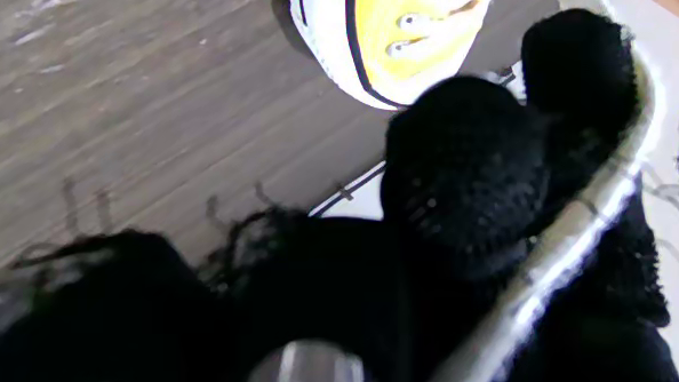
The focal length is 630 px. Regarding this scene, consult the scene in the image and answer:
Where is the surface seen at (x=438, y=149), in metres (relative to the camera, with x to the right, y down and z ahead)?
(0.012, -0.005, 0.073)

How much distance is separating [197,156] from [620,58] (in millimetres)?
233

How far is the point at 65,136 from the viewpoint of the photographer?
0.729 ft

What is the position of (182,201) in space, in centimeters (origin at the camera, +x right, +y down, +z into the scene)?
(-7.8, 0.5, 32.6)

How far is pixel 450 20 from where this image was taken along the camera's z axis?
0.735 feet

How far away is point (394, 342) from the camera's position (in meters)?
0.065

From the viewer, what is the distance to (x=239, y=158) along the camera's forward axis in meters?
0.331

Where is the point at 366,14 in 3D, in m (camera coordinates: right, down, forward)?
(0.010, -0.062, 0.213)

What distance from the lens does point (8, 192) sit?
22.6cm

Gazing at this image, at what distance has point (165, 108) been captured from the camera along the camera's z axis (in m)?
0.248

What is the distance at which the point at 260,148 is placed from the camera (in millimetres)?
338

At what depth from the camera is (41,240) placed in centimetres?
26.4

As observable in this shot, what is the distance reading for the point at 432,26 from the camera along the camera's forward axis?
0.732 ft
